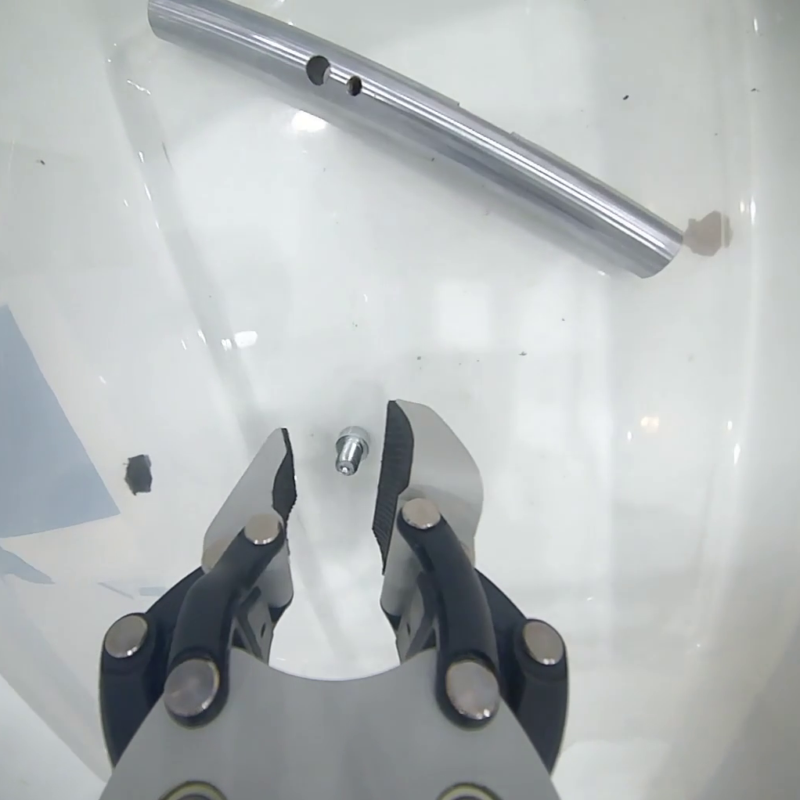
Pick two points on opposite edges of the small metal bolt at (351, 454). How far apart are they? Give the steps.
Actual span ≈ 1.8 cm
Edges: (350, 475), (353, 427)
Span in the image = √((353 − 350)² + (475 − 427)²) = 48 px
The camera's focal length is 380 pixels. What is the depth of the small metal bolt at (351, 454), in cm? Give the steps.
Distance from the camera = focal length × actual span ÷ span in the image = 380 × 1.8 ÷ 48 = 14.2 cm
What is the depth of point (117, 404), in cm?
16.0
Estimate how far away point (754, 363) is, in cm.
11.2
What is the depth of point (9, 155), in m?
0.13
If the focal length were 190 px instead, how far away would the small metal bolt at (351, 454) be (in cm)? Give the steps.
Distance from the camera = focal length × actual span ÷ span in the image = 190 × 1.8 ÷ 48 = 7.1 cm
